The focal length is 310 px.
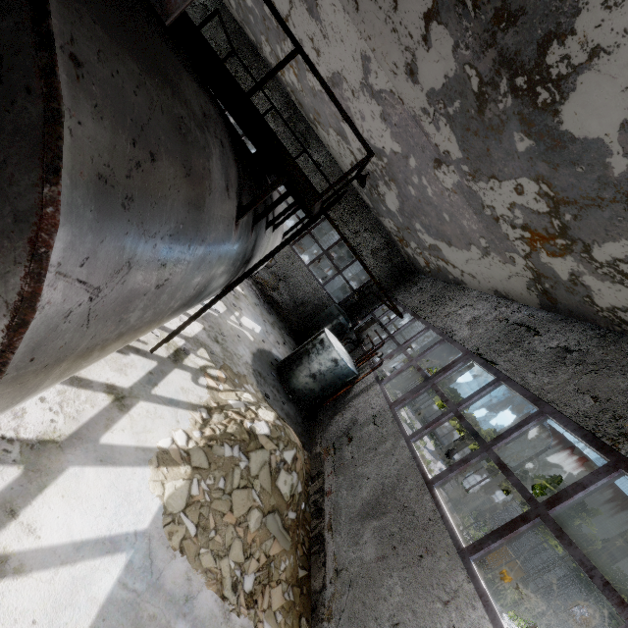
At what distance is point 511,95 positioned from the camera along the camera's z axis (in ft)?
13.8

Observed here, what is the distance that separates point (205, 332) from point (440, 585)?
6835mm

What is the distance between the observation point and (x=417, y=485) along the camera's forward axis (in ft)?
18.6

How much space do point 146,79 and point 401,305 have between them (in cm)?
1307

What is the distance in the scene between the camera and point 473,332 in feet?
27.7

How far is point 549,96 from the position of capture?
12.4ft

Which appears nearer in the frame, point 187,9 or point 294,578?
point 294,578

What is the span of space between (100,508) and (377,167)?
11114mm

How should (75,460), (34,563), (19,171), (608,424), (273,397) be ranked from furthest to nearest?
(273,397)
(608,424)
(75,460)
(34,563)
(19,171)

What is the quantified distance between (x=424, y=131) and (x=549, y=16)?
3.57 meters

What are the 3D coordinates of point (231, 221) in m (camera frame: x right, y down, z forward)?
(-0.91, -1.01, 3.43)

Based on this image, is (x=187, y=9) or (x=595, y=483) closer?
(x=595, y=483)

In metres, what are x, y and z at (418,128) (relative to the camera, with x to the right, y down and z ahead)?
(2.26, -4.01, 6.78)

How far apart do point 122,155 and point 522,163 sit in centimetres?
559

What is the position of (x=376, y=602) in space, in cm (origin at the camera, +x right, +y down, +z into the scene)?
(90, 415, 451)

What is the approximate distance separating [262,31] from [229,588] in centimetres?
1609

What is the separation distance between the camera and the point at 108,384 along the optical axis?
461cm

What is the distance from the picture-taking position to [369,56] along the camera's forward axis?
6582 millimetres

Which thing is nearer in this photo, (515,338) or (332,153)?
(515,338)

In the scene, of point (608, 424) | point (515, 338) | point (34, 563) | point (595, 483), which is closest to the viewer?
point (34, 563)

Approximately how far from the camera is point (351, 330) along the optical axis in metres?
15.4

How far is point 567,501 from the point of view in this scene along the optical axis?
13.3 ft

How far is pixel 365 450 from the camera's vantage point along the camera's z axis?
738 centimetres
